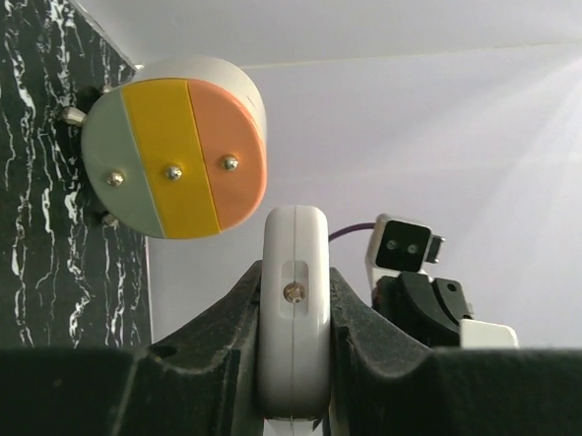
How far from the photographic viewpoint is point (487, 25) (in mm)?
787

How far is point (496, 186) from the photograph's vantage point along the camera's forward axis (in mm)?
812

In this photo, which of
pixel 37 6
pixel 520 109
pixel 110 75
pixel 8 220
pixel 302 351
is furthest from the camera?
pixel 520 109

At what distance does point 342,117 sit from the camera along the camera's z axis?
2.836ft

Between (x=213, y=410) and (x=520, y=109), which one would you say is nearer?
(x=213, y=410)

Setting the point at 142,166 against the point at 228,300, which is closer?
the point at 228,300

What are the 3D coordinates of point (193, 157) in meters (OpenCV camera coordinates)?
(-0.127, -0.078, 0.558)

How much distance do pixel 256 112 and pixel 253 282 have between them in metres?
0.506

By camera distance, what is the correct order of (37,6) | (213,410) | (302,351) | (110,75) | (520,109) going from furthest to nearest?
(520,109) → (110,75) → (37,6) → (302,351) → (213,410)

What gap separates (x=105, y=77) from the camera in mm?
698

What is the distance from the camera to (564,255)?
0.778 m

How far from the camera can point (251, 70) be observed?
893 mm

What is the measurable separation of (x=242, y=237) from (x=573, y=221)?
63.6cm

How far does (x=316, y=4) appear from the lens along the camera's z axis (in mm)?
710

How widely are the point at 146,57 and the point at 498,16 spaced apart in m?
0.662

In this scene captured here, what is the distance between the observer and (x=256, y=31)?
769 mm

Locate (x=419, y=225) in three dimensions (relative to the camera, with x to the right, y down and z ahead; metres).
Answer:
(0.103, 0.006, 0.341)

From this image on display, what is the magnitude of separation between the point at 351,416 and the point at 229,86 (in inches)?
21.13

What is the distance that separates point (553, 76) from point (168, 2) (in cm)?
74.3

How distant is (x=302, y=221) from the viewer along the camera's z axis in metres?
0.114

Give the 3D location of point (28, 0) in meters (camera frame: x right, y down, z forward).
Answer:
(-0.311, -0.257, 0.507)

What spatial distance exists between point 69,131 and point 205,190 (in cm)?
19.5

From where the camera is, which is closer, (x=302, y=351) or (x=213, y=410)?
(x=213, y=410)
